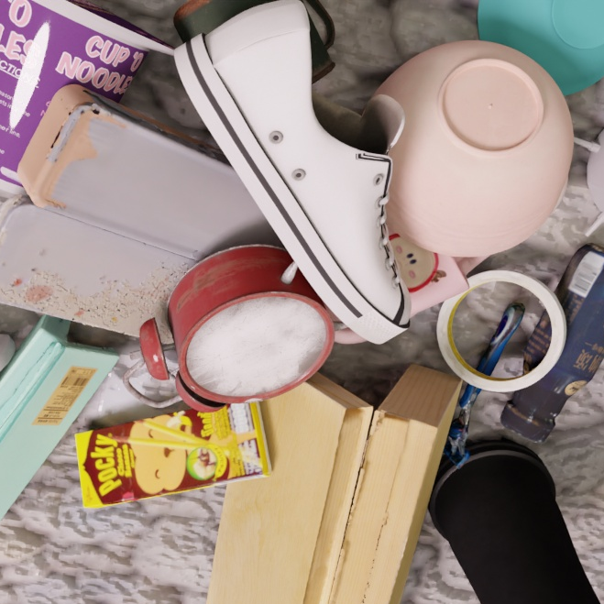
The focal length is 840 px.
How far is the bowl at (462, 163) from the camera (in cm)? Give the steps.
Endpoints: (475, 40), (475, 259)
Real size ≈ 14.7 cm
Size in pixels = 259 - 40 = 219 px
Distance = focal length · real size / size in pixels = 840 · 14.7 / 219 = 56.4 cm
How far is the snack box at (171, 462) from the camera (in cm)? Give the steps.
Endpoints: (78, 470), (266, 436)
Real size ≈ 14.8 cm
Size in pixels = √((266 - 78)² + (470 - 436)²) = 191 px
Distance = focal length · real size / size in pixels = 840 · 14.8 / 191 = 65.1 cm
